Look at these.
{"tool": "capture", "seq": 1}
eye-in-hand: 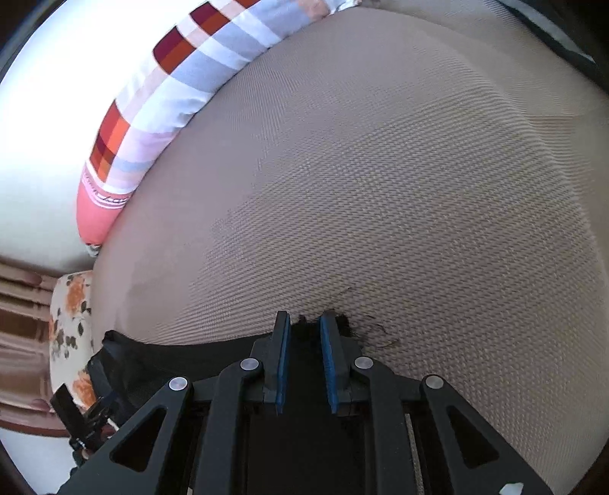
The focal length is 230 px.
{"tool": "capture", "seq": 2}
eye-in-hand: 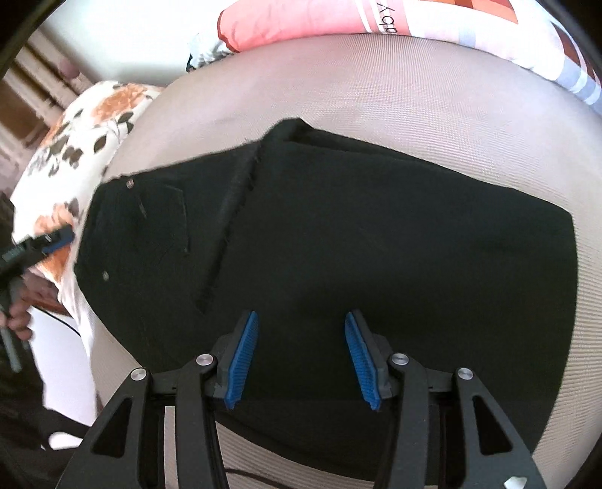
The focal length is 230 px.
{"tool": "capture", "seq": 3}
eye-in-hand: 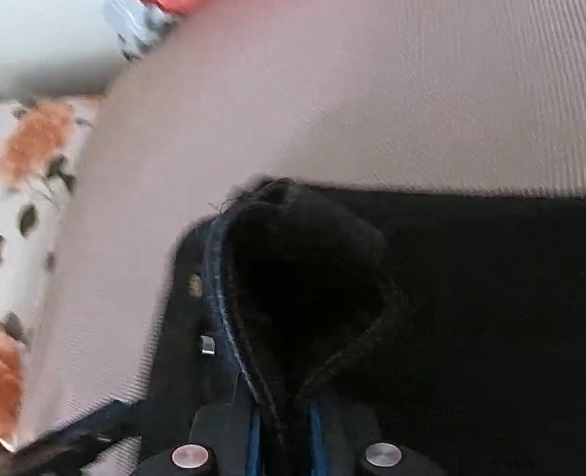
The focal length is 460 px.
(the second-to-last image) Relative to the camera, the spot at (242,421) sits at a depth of 4.6in.
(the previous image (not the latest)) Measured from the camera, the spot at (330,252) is 5.2in away.
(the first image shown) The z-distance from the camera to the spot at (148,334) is 10.0in.
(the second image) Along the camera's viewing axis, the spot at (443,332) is 4.0in out.
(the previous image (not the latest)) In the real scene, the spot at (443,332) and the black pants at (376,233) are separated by 2.7in, point to point.
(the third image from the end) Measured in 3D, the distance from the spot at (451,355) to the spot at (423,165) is 4.0in.
